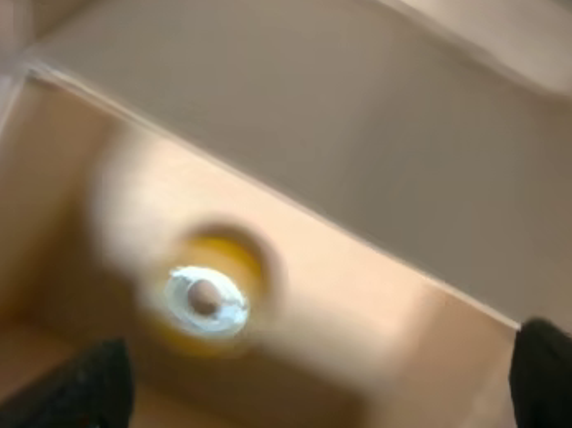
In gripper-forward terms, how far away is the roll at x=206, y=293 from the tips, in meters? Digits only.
0.15
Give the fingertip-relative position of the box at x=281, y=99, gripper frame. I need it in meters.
0.01 to the left, 0.02 up, 0.12 forward
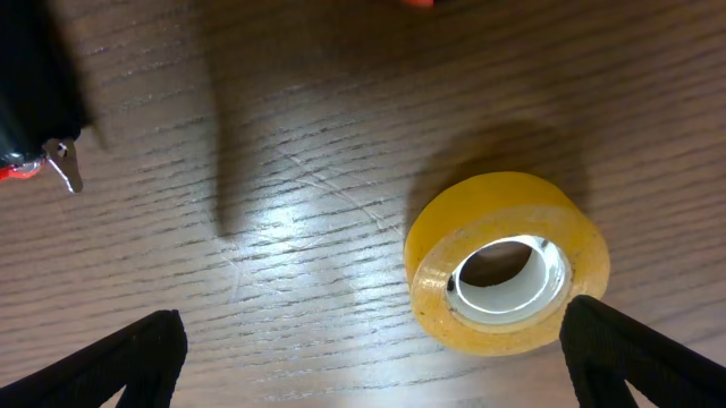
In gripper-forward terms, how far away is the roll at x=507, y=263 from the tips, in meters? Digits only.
0.03
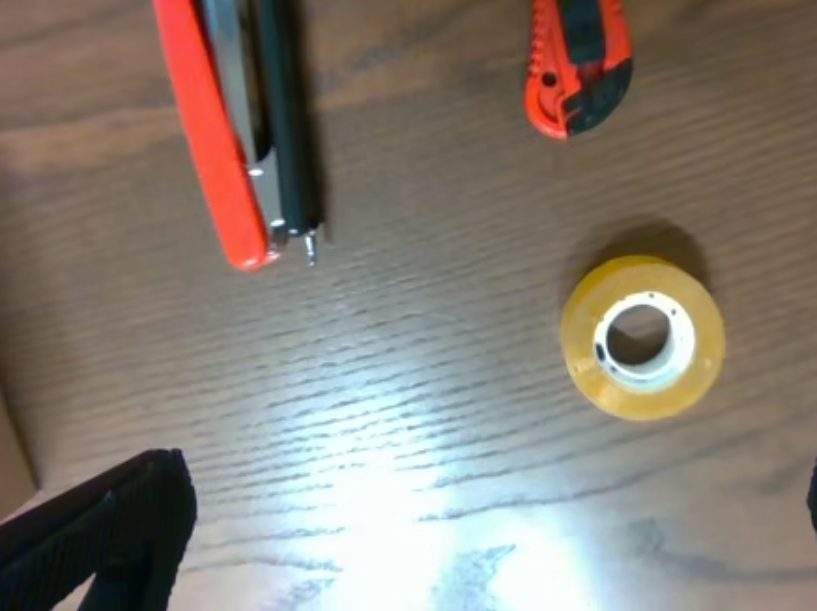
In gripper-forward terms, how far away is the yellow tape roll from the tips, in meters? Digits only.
0.12
